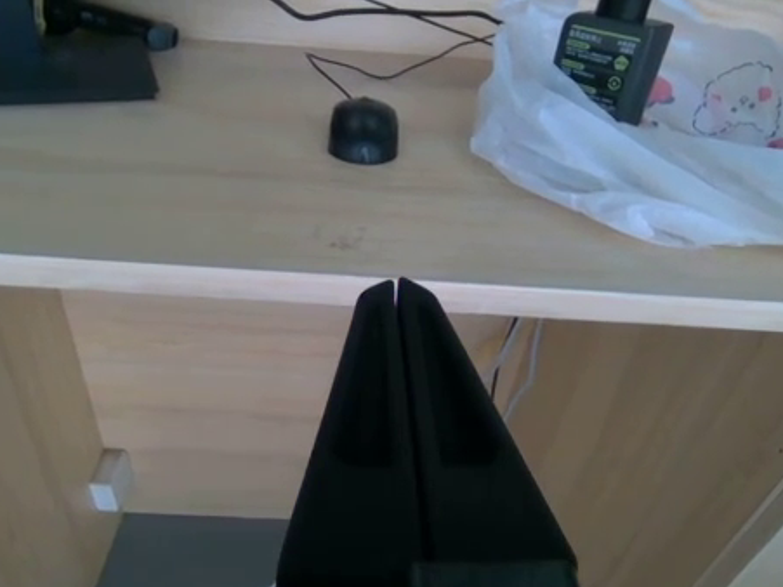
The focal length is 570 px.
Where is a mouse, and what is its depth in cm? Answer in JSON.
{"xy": [363, 131], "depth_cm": 40.5}
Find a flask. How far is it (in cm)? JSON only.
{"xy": [608, 49], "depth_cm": 37.0}
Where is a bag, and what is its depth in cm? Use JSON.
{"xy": [704, 155], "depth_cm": 29.9}
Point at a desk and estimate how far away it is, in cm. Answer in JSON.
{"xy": [61, 190], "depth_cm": 35.3}
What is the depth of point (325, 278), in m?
0.292
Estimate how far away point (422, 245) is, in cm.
32.1
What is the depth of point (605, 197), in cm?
33.7
